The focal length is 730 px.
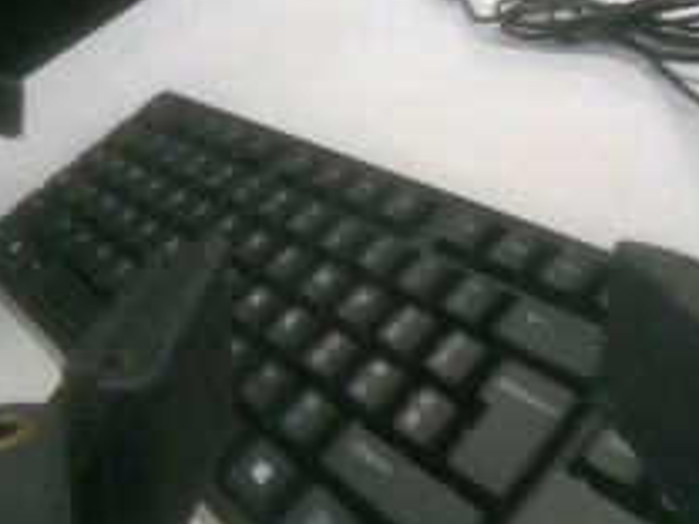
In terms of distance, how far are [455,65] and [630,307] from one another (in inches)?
10.97

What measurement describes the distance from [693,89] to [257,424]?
209mm

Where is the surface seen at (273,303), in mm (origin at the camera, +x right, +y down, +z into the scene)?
(-25, 14, 241)

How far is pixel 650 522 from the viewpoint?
0.160 meters

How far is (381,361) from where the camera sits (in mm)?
211

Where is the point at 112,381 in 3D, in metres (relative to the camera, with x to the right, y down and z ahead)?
(-0.022, 0.011, 0.068)

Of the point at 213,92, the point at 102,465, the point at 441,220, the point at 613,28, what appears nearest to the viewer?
the point at 102,465

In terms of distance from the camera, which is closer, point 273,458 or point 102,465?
point 102,465

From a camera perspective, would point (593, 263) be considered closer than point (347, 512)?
No

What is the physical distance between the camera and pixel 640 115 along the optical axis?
283mm

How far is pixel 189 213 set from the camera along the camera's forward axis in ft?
0.971

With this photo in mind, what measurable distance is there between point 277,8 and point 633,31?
24.2cm

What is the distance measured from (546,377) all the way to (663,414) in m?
0.110

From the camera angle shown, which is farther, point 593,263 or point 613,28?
point 613,28

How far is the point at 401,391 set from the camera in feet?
0.662

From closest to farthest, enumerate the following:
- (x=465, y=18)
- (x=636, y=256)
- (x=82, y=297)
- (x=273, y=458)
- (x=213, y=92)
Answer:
(x=636, y=256) < (x=273, y=458) < (x=82, y=297) < (x=465, y=18) < (x=213, y=92)

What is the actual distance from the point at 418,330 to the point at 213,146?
159 millimetres

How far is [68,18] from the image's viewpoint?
1.911 feet

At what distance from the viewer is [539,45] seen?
1.116 ft

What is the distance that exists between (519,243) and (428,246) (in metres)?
0.031

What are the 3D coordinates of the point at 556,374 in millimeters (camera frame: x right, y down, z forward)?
(54, 29, 192)

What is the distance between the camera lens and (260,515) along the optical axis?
191mm

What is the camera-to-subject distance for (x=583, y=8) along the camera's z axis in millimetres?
328
